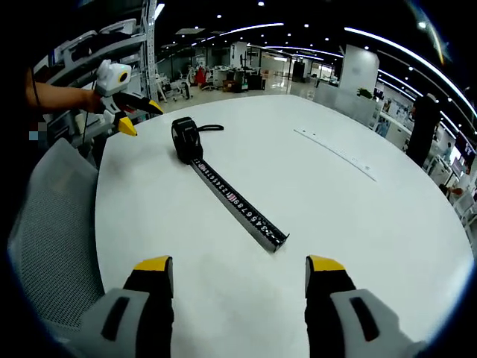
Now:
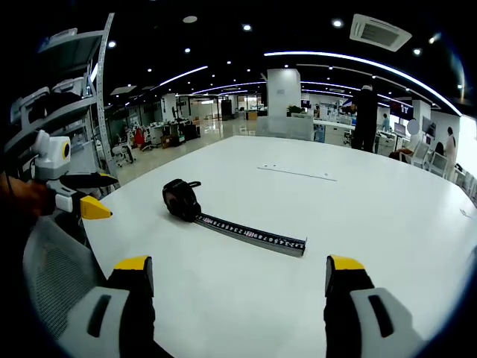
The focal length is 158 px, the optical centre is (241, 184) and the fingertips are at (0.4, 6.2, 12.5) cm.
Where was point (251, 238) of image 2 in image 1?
[230, 203]
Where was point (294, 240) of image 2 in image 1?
[274, 228]
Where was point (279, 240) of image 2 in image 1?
[258, 220]
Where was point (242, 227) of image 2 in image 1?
[229, 186]
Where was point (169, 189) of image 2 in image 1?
[175, 125]
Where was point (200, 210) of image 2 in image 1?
[201, 155]
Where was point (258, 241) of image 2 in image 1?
[235, 210]
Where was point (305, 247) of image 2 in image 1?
[282, 243]
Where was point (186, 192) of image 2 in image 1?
[186, 131]
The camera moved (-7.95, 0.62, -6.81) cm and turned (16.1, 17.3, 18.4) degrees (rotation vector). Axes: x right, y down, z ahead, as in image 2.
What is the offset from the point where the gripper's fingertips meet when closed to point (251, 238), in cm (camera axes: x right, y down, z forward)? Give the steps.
Match in image 1: (230, 203)
Lens distortion: small
With the camera's turn undone = (230, 203) rotated by (-16.1, -17.3, -18.4) degrees = (193, 265)
Parallax in x = 193 − 251 = -58 px
Pixels from centre = 193 − 241 = -48 px
Depth = (focal length × move right − pixels from centre × move ahead) ÷ parallax = (158 × (-7.95) − (-48) × (-6.81)) ÷ (-58) = (-1256.1 − 326.88) ÷ (-58) = -1582.98 ÷ (-58) = 27.3 cm
Right of the camera ≈ 1.9 cm
Down from the camera ≈ 9.8 cm
From the fingertips = (right, down, depth) − fingertips = (1.9, 9.8, 27.3) − (0.4, 6.2, 12.5) = (1.5, 3.6, 14.8) cm
Would the fingertips close on that exact spot? no
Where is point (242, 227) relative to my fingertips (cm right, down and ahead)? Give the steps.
Match in image 1: (229, 186)
Lens distortion: small
With the camera's turn undone = (229, 186) rotated by (-16.1, -17.3, -18.4) degrees = (186, 246)
Parallax in x = 186 − 242 = -56 px
Pixels from centre = 186 − 241 = -55 px
Depth = (focal length × move right − pixels from centre × move ahead) ÷ parallax = (158 × (-7.95) − (-55) × (-6.81)) ÷ (-56) = (-1256.1 − 374.55) ÷ (-56) = -1630.65 ÷ (-56) = 29.1 cm
Right of the camera = (x − centre x) × depth ÷ focal length = (242 − 241) × 29.1 ÷ 158 = 0.2 cm
Down from the camera = (y − centre y) × depth ÷ focal length = (227 − 184) × 29.1 ÷ 158 = 7.9 cm
From the fingertips = (right, down, depth) − fingertips = (0.2, 7.9, 29.1) − (0.4, 6.2, 12.5) = (-0.2, 1.7, 16.6) cm
Would the fingertips close on that exact spot? no
